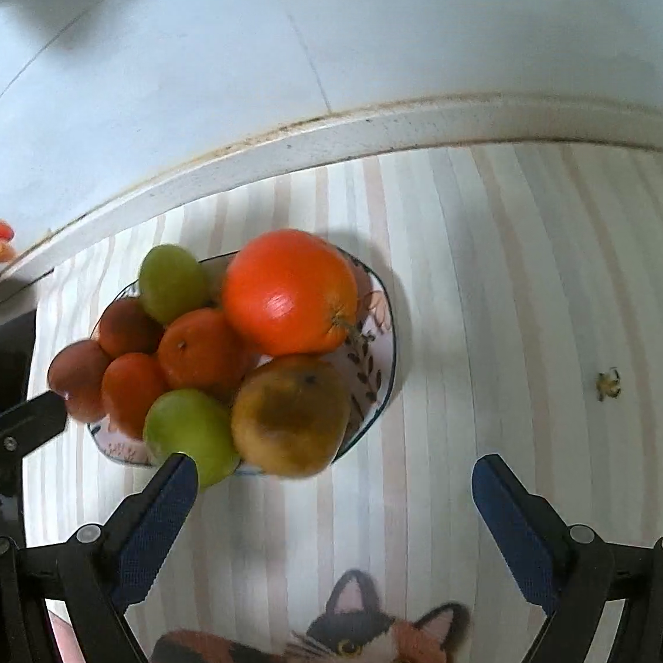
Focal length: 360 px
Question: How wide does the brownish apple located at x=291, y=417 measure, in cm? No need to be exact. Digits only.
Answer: 6

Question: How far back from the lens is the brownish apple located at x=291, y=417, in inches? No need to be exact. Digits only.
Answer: 6

